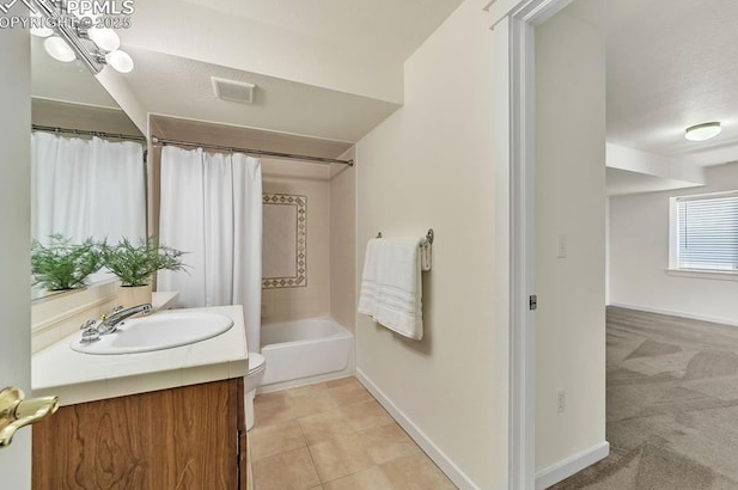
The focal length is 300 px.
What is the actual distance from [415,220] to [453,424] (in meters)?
1.11

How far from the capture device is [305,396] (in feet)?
7.74

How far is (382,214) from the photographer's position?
7.36 feet

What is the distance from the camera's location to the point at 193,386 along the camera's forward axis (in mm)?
883

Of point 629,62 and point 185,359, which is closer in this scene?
point 185,359

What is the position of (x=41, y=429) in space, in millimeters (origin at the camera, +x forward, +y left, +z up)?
(758, 823, -463)

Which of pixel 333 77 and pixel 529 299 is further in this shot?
pixel 333 77

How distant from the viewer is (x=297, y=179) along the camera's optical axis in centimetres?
328

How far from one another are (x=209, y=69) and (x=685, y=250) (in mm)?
6672

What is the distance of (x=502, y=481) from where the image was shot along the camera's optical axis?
4.02 ft

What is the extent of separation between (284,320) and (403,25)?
2798mm

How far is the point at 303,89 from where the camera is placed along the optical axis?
5.71 feet

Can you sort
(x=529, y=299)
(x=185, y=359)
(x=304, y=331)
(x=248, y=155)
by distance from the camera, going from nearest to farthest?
(x=185, y=359) → (x=529, y=299) → (x=248, y=155) → (x=304, y=331)

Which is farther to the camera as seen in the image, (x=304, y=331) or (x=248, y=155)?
(x=304, y=331)

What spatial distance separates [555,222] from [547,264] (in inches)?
8.2

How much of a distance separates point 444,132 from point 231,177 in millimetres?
1682

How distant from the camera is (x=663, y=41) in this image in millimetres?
1720

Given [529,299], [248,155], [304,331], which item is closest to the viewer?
[529,299]

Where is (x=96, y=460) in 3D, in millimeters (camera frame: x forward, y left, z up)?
(800, 721, -570)

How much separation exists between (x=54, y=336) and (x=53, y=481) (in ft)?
1.54

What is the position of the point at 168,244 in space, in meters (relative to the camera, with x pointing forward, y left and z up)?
(2.16, 1.44, 0.01)

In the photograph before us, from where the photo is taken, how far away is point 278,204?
10.5ft

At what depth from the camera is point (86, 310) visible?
122 cm
